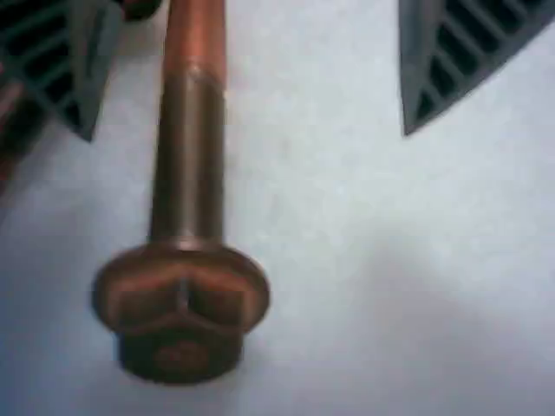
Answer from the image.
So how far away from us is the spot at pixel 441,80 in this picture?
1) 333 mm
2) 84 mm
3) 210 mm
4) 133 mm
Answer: 2) 84 mm
